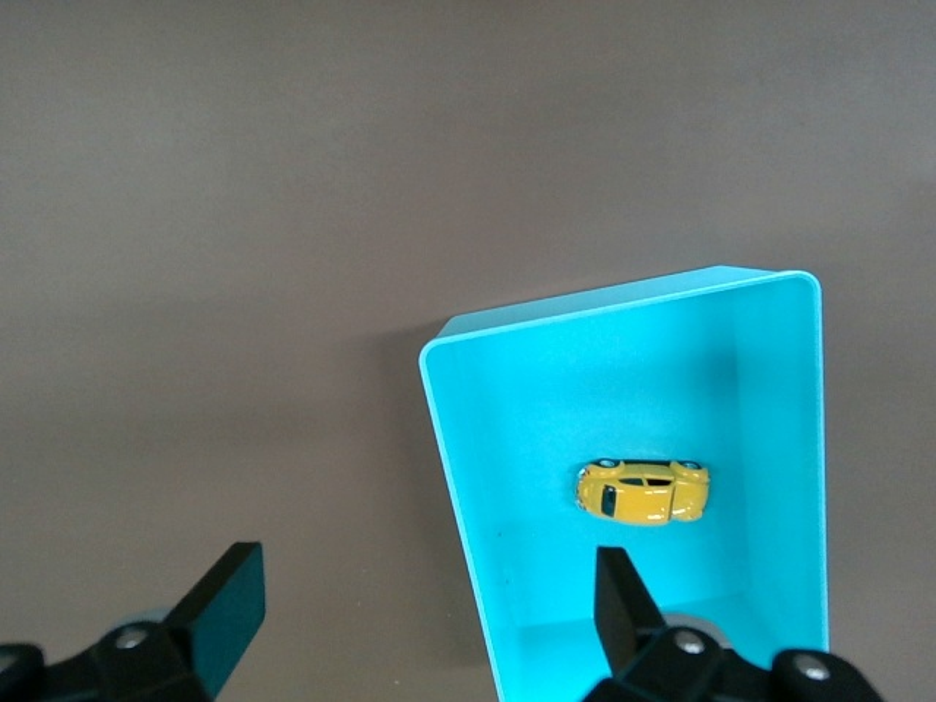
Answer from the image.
**Question:** Verify: width of the yellow beetle car > 100 mm? True or false?
**Answer:** false

**Question:** What is the longest measurement of the yellow beetle car in mm? Number only.
**Answer:** 103

**Question:** Give me the range from the camera to the yellow beetle car. Give it in mm. Number only.
**Answer:** 443

